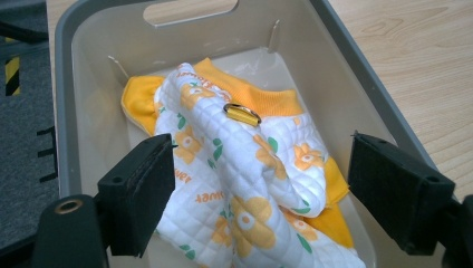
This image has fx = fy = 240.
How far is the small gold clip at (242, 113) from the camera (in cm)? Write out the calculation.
True span ≈ 2.4 cm
Endpoints: (223, 107), (260, 120)
Apparent span = √((260 − 223)² + (120 − 107)²) = 39 px
Depth = focal length × true span ÷ apparent span = 240 × 2.4 ÷ 39 = 14.8 cm
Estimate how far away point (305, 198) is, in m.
0.153
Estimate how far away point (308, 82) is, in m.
0.228
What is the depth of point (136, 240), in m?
0.067
